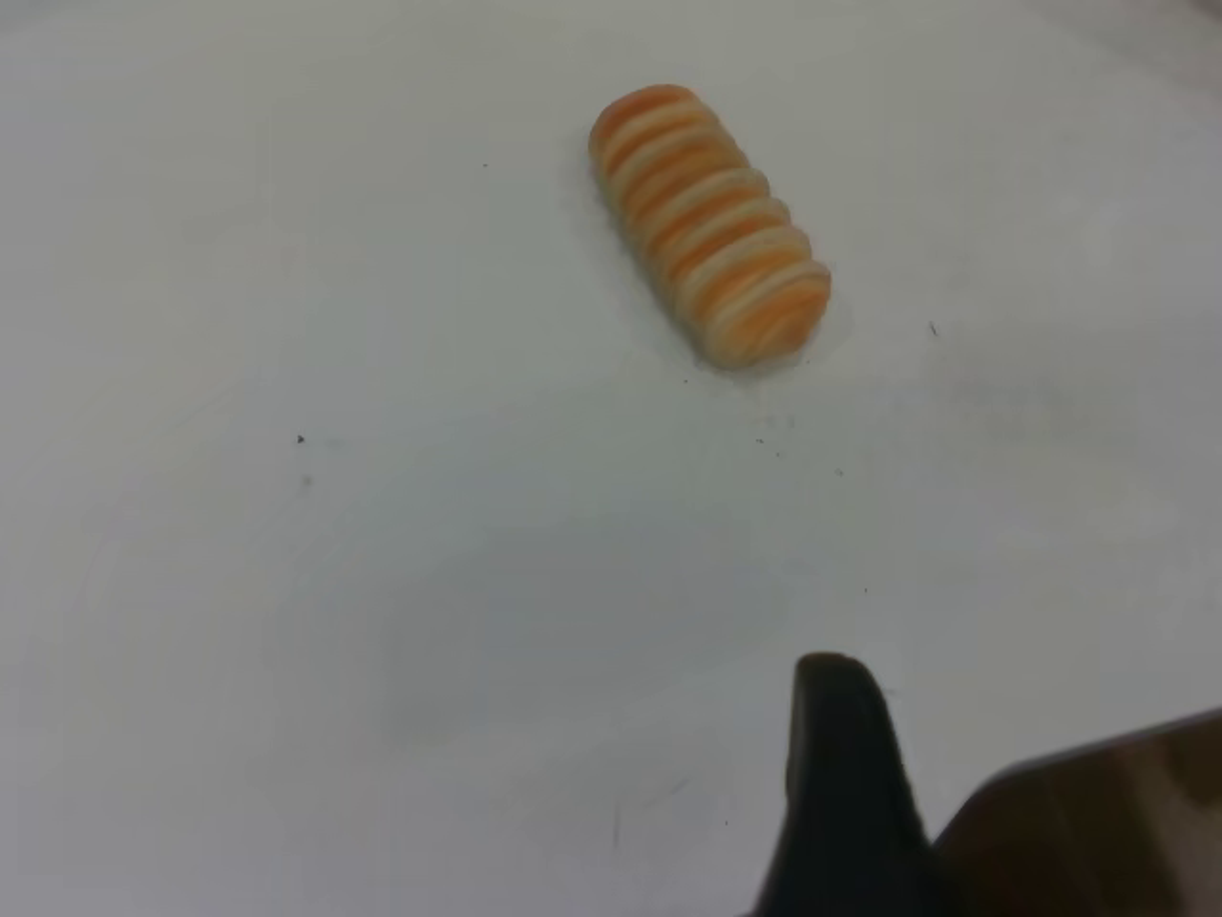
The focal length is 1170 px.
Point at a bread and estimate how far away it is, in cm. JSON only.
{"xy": [736, 272], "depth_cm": 47.4}
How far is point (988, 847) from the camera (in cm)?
41.0
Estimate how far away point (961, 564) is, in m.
0.453
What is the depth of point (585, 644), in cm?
44.7
